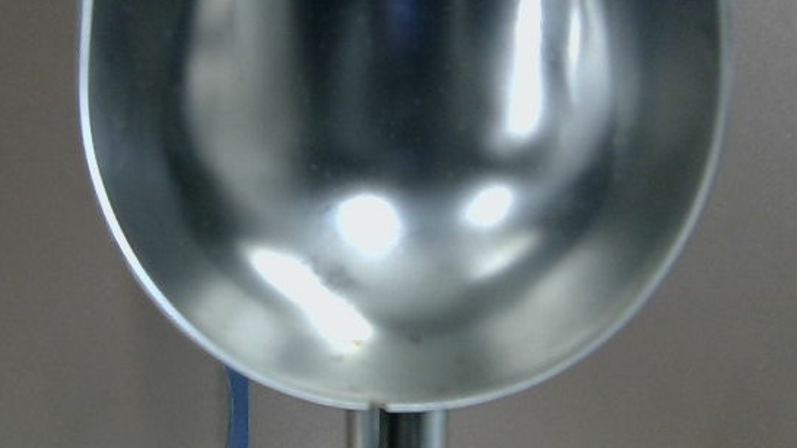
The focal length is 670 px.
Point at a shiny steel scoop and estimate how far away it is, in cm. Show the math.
Pixel: (403, 114)
Endpoints: (85, 142), (717, 142)
Span in the image = 717 - 85 = 632 px
Physical span ≈ 11.4 cm
Distance from the camera = focal length · physical span / span in the image = 670 · 11.4 / 632 = 12.1 cm
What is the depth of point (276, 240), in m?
0.13
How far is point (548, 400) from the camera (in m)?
0.27
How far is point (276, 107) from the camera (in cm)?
12.8
